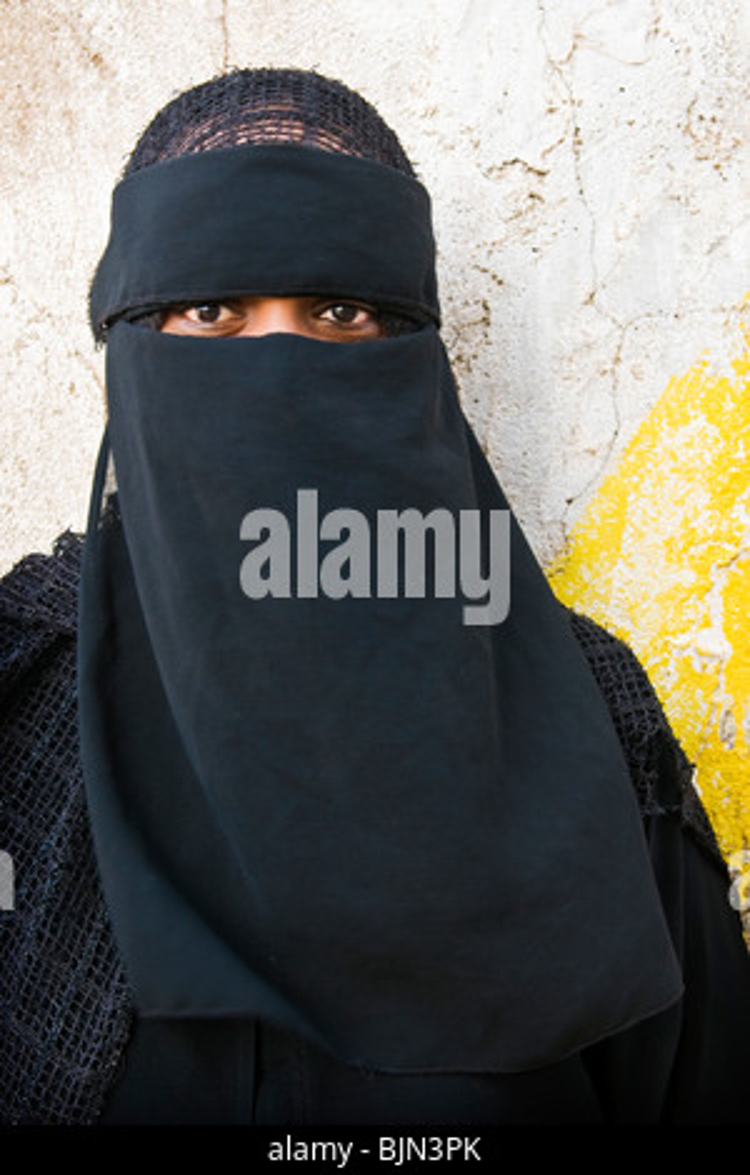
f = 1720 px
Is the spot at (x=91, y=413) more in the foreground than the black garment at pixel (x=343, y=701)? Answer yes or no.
No.
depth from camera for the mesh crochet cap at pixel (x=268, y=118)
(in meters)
0.965
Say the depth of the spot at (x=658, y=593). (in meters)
1.121
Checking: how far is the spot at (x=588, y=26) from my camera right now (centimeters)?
113.0
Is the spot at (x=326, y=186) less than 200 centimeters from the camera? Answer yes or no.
Yes.
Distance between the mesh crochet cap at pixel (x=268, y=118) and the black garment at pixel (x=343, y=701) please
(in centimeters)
34.1
